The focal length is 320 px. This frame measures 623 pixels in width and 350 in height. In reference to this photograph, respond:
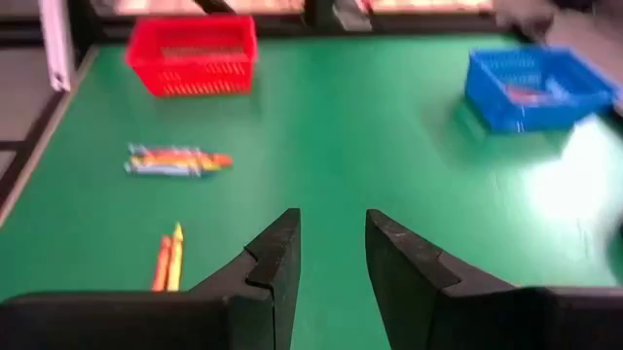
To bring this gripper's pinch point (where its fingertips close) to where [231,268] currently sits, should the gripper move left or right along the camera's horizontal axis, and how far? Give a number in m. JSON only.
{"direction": "left", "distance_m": 0.027}

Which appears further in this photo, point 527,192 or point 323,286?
point 527,192

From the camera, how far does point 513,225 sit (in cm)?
31.1

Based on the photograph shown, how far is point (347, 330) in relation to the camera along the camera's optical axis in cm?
24.2

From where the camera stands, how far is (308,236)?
0.293 m

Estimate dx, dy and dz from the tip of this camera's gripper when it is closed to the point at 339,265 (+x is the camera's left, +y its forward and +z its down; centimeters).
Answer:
(-1.6, 16.7, 6.3)

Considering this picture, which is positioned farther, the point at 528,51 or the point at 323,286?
the point at 528,51

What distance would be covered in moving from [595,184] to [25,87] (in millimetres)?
708

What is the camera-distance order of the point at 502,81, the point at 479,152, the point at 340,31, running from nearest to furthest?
the point at 479,152, the point at 502,81, the point at 340,31

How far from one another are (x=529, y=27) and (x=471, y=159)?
367 mm

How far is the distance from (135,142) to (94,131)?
0.056 metres

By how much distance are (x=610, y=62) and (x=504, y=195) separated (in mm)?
2761

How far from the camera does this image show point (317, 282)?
0.265 metres

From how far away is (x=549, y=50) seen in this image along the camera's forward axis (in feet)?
1.422

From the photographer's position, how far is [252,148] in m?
0.362

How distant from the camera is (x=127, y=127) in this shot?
0.373 m

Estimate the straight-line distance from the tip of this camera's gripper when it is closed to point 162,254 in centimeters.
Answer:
21.7

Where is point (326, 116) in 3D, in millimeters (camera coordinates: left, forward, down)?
(-23, 404, -71)

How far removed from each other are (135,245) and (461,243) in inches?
11.70

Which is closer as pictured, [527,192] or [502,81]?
[527,192]

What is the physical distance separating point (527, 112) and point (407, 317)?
393 mm

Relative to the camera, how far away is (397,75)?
1.554ft

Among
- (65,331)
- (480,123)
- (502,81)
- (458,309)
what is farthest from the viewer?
(502,81)

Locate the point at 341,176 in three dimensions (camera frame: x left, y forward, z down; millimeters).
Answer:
(-35, 342, 5)

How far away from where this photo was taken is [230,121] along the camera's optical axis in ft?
1.280

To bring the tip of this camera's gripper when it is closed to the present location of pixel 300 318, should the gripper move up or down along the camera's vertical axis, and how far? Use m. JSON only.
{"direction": "down", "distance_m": 0.096}

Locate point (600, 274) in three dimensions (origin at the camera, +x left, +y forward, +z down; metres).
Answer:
(-0.261, 0.281, 0.092)
